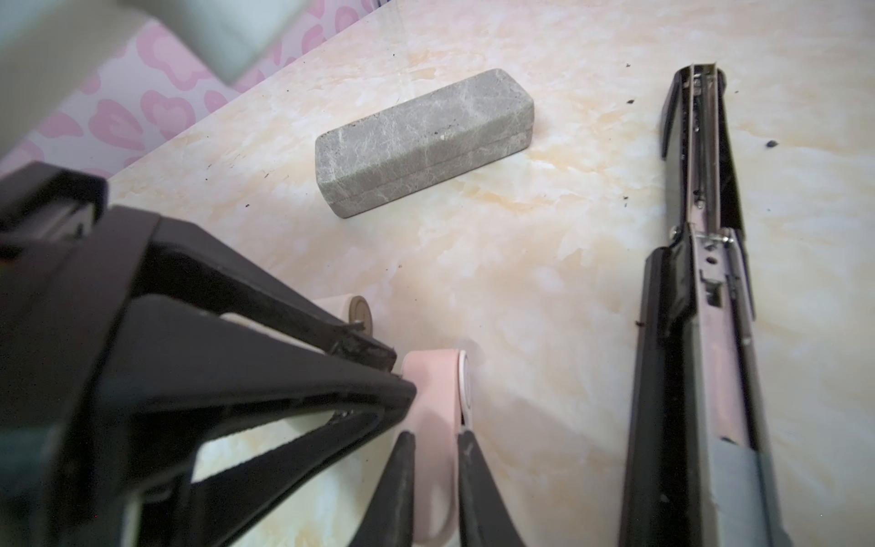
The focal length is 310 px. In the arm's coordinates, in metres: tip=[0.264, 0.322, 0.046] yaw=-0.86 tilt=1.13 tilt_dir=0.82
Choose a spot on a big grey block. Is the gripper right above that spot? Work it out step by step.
Big grey block: at (463, 126)
Going straight down, the gripper lands at: (436, 452)
Offset right in the picture ≈ 0.021 m
Offset up in the picture ≈ 0.184 m
Picture right, in the arm's axes = (cos(yaw), sin(yaw)) = (cos(-0.86), sin(-0.86)) = (0.652, -0.758)
Picture up, in the arm's axes = (-sin(yaw), cos(yaw)) = (0.758, 0.652)
Move = offset right × picture right + offset up × picture up = 0.021 × (0.652, -0.758) + 0.184 × (0.758, 0.652) = (0.153, 0.104) m
New position = tip + move = (0.264, 0.322) + (0.153, 0.104) = (0.417, 0.426) m
Length of the move = √(0.153² + 0.104²) = 0.185 m
Lined up (within 0.02 m)? 0.185 ≥ 0.02, so no
